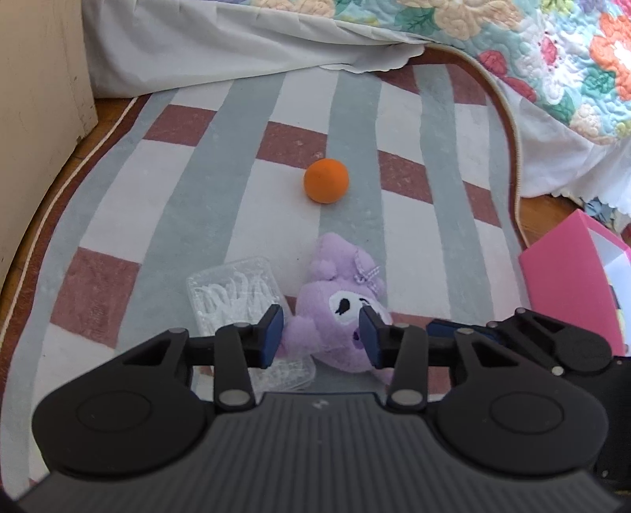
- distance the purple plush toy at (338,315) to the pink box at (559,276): 27.7 cm
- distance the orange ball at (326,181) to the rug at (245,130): 12.1 cm
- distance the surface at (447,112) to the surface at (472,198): 14.7 cm
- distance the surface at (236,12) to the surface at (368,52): 19.3 cm
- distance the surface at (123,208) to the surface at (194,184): 6.9 cm
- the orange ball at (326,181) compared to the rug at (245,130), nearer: The orange ball
